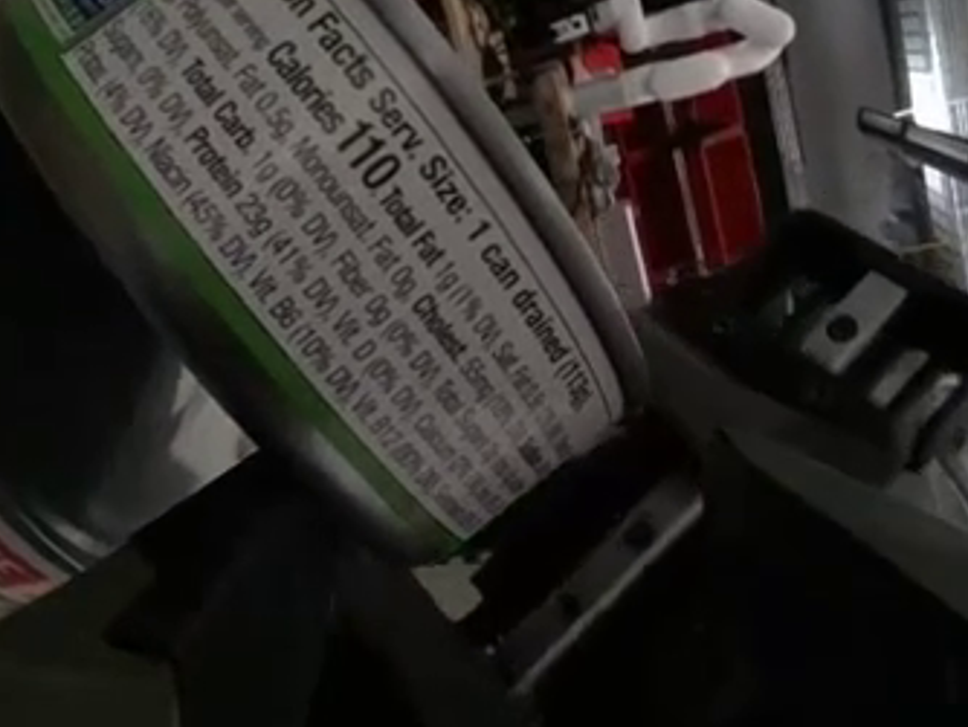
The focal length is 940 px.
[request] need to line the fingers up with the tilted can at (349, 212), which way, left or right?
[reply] left
